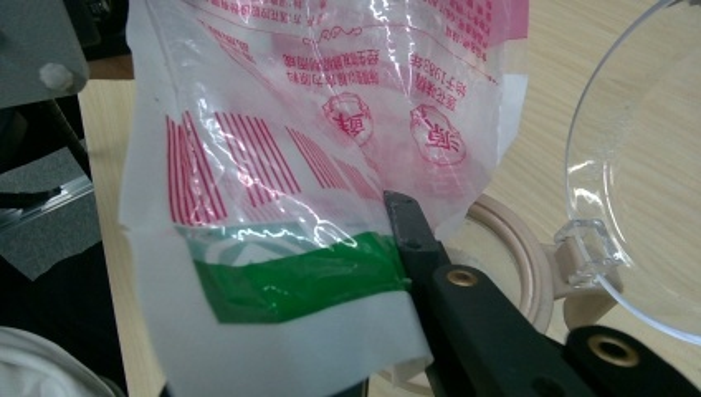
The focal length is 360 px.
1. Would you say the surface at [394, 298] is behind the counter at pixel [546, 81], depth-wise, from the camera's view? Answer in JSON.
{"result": false}
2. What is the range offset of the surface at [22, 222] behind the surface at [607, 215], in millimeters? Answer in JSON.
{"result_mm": 1089}
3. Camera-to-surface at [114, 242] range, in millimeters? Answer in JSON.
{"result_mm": 280}
